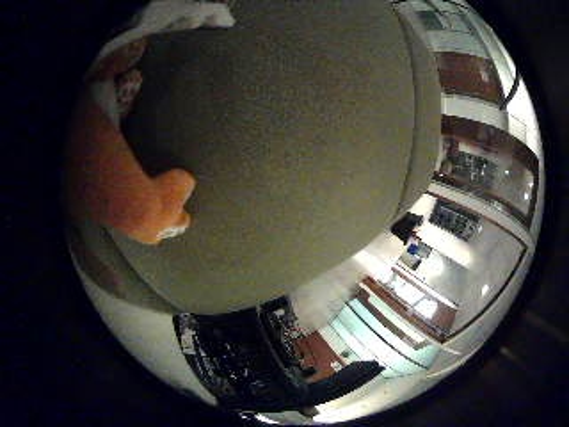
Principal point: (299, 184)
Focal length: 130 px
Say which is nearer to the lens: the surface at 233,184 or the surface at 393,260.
the surface at 233,184
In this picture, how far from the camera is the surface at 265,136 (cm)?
approx. 10.5 centimeters
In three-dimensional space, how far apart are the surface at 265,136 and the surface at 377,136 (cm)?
approx. 16.5 centimeters
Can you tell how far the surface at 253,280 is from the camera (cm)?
approx. 15.1 centimeters
